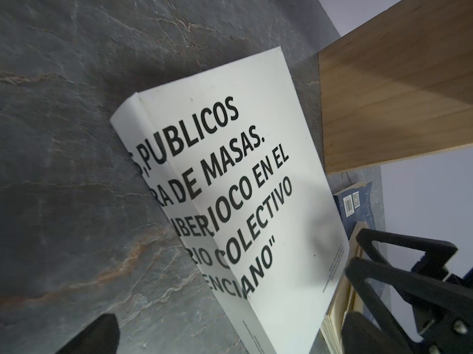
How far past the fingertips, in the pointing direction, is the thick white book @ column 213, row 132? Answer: 89 mm
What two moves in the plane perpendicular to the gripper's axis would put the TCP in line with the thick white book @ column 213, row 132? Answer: left: 6 mm, up: 58 mm
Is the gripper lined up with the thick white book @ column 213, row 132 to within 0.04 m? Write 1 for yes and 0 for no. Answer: 0
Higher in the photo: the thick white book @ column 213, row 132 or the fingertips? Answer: the thick white book @ column 213, row 132
